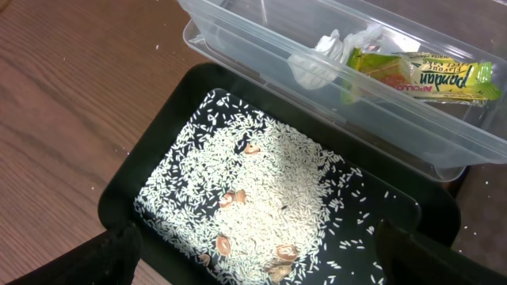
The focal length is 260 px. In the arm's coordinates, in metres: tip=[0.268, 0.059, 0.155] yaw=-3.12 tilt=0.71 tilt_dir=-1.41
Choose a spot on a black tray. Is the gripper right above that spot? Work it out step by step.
Black tray: pixel (388, 175)
Spot straight below the gripper: (272, 218)
Error right in the picture ≈ 0.107 m
Error up in the picture ≈ 0.040 m
Picture right, in the arm's axes = (cos(yaw), sin(yaw)) = (cos(-3.12), sin(-3.12)) = (-1.000, -0.022)
Picture up, in the arm's axes = (-sin(yaw), cos(yaw)) = (0.022, -1.000)
Move = error right × picture right + error up × picture up = 0.107 × (-1.000, -0.022) + 0.040 × (0.022, -1.000) = (-0.106, -0.042) m
Goal = tip + move = (0.268, 0.059) + (-0.106, -0.042) = (0.162, 0.017) m
Distance to move = √((-0.106)² + (-0.042)²) = 0.114 m
Lined up (within 0.02 m)? 0.114 ≥ 0.02, so no
